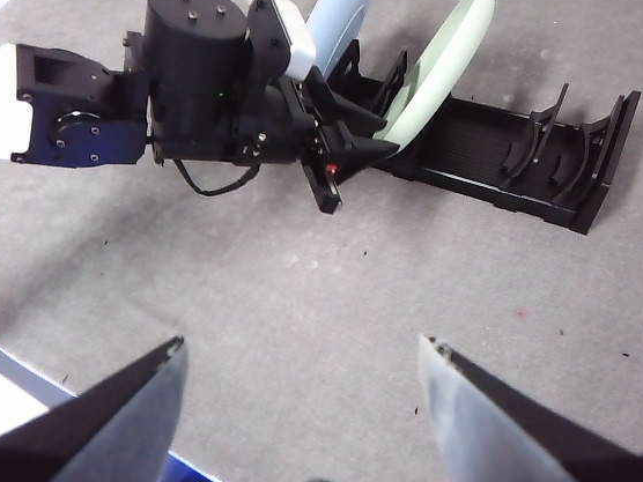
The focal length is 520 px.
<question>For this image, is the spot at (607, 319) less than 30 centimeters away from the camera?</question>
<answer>No</answer>
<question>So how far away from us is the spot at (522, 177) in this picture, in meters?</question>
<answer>0.533</answer>
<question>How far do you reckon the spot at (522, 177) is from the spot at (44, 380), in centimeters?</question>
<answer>52.6</answer>
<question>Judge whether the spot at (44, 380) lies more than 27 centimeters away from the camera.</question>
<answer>Yes</answer>
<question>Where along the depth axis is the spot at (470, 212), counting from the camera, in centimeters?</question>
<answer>54.6</answer>
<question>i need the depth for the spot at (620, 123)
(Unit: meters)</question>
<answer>0.488</answer>
